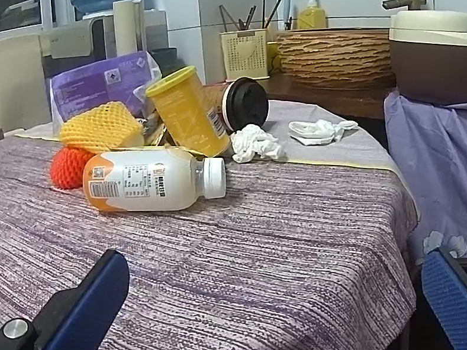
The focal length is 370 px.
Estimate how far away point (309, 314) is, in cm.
22.0
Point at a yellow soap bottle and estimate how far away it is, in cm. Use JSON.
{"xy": [311, 18], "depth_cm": 117.7}
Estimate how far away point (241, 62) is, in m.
1.085
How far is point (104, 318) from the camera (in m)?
0.088
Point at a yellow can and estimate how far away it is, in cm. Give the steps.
Pixel: (193, 122)
Endpoints: (167, 129), (213, 105)
Span in the image = √((213 − 167)² + (129 − 105)²) = 52 px
Real span ≈ 6.3 cm
Depth = focal length × real span / span in the image = 370 × 6.3 / 52 = 44.8 cm
